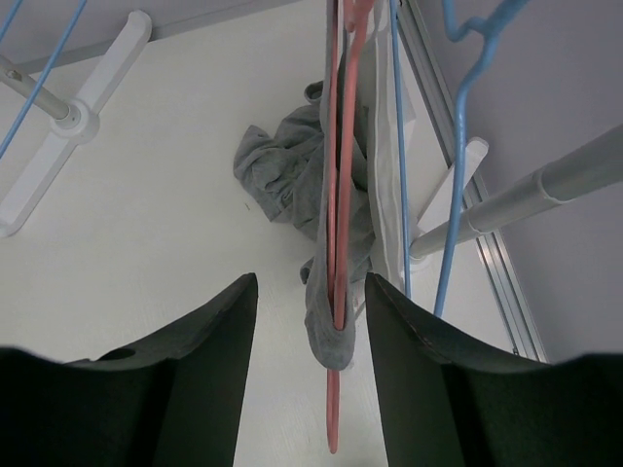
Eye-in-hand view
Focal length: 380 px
**Question:** depth check: the spot at pixel column 229, row 348 vs the spot at pixel column 453, row 77, which is farther
Options: the spot at pixel column 229, row 348 | the spot at pixel column 453, row 77
**Answer:** the spot at pixel column 453, row 77

**Question:** Can you tell how far the spot at pixel column 24, row 292 is from the camera?
Options: 126 millimetres | 519 millimetres | 62 millimetres | 255 millimetres
**Answer:** 519 millimetres

**Question:** Estimate depth: the spot at pixel column 410, row 209.
Options: 323 millimetres | 193 millimetres | 115 millimetres | 540 millimetres
**Answer:** 540 millimetres

**Question:** Camera distance of the spot at pixel column 596, row 198?
Options: 590 millimetres | 914 millimetres | 381 millimetres
**Answer:** 381 millimetres

**Question:** Check which of the spot at pixel column 100, row 93 and the spot at pixel column 418, row 430 is farther from the camera.
Options: the spot at pixel column 100, row 93 | the spot at pixel column 418, row 430
**Answer:** the spot at pixel column 100, row 93

**Question:** Judging from the image, how far is the spot at pixel column 453, row 77 from the spot at pixel column 100, row 93?
Options: 238 millimetres | 520 millimetres
**Answer:** 520 millimetres

**Question:** What is the direct line distance between the spot at pixel column 410, row 209 and the spot at pixel column 24, row 292?
Options: 231 millimetres | 356 millimetres | 550 millimetres
**Answer:** 550 millimetres

